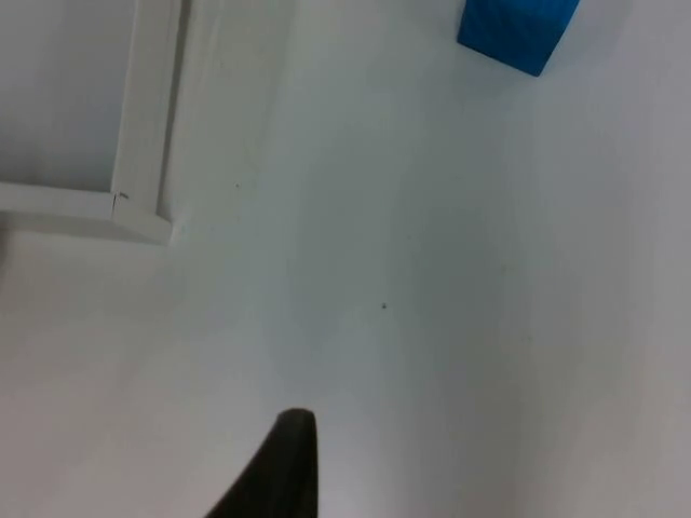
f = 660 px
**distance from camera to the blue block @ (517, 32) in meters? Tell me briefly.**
The blue block @ (517, 32) sits about 0.322 meters away.

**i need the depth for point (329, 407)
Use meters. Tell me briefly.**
Depth: 0.323 meters.

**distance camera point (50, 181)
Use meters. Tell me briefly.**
I'd estimate 0.351 meters.

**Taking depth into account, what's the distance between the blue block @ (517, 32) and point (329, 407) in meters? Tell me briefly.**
Best guess: 0.205 meters.

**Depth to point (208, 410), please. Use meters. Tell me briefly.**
0.325 meters from the camera.

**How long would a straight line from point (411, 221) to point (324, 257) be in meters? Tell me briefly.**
roughly 0.049 meters

